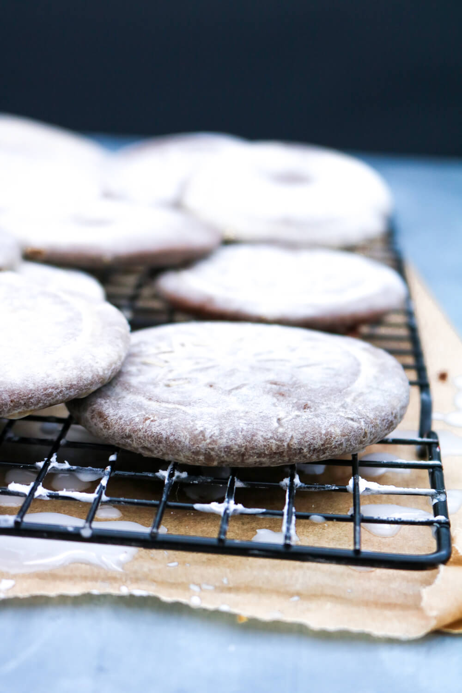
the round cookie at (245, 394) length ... 85 mm
